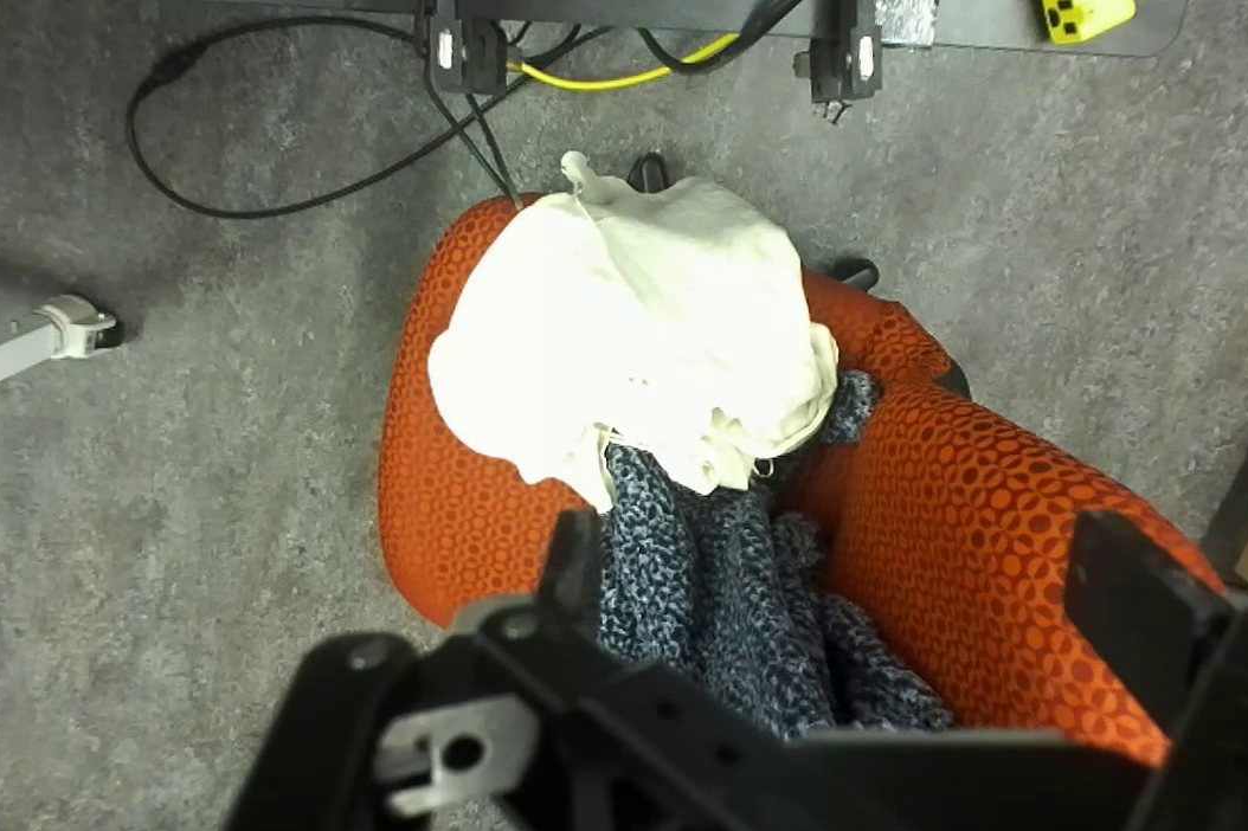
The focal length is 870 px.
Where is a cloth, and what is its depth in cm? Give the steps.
Location: (634, 339)
Opposite edges: (487, 252), (802, 441)
Apparent size = √((802 − 487)² + (441 − 252)²) = 367 px
Physical size ≈ 34.3 cm
Depth = focal length × physical size ÷ apparent size = 870 × 34.3 ÷ 367 = 81.3 cm
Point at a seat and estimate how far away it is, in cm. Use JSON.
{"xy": [944, 501], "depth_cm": 56.2}
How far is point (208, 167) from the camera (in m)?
1.300
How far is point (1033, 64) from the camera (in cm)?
120.7
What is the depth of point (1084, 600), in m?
0.153
